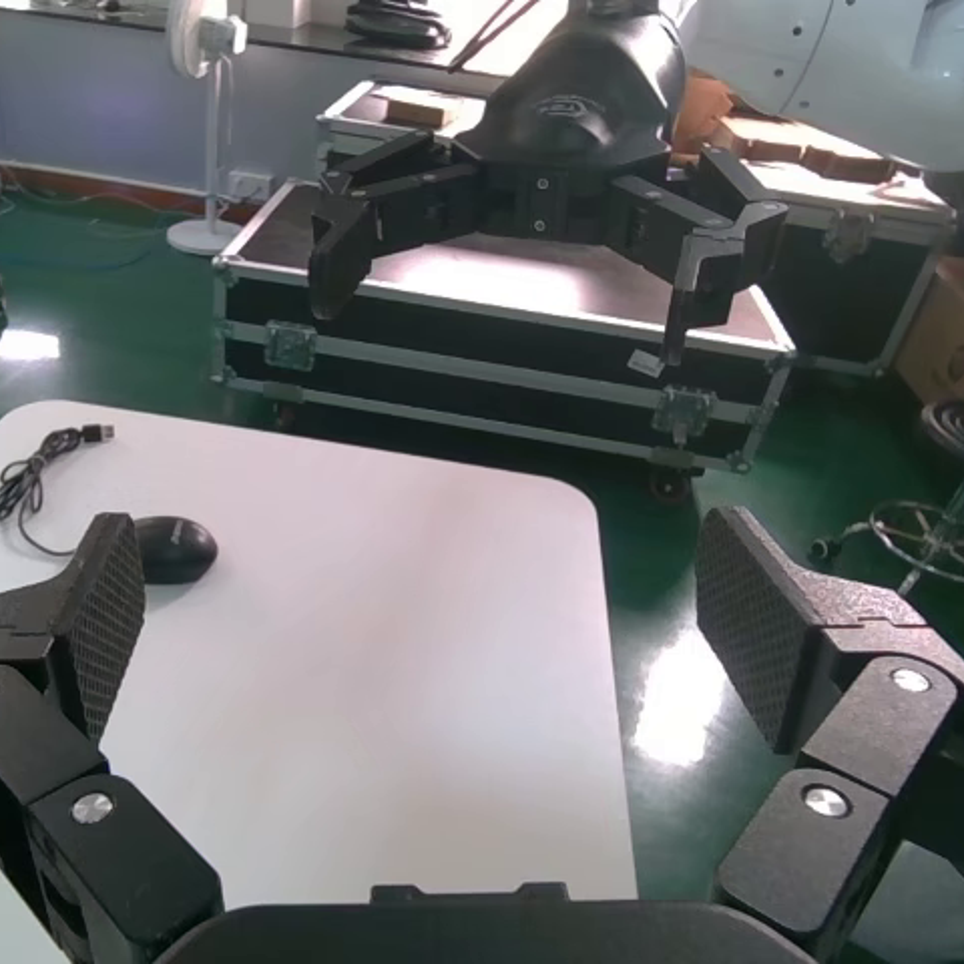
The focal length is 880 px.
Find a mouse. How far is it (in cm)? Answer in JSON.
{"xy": [173, 549], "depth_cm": 61.1}
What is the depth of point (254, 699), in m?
0.541
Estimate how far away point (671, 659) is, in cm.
163.0
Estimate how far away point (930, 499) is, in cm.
217.2
